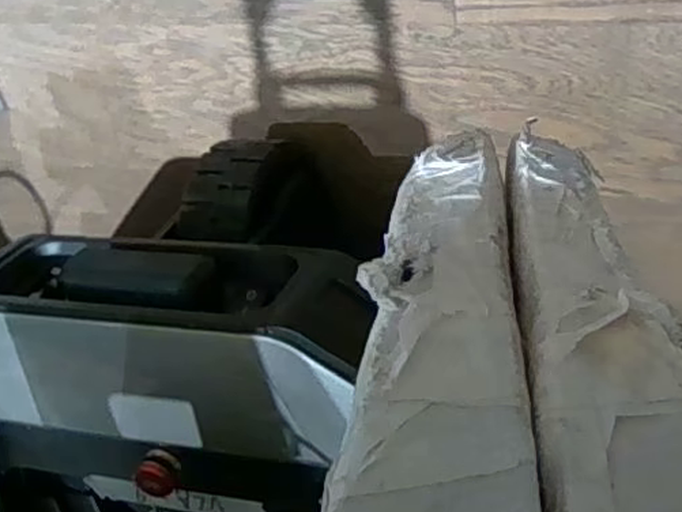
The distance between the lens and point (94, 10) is 69.5 cm.
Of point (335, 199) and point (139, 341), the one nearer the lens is point (139, 341).
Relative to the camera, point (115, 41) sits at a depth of 70.6 cm.
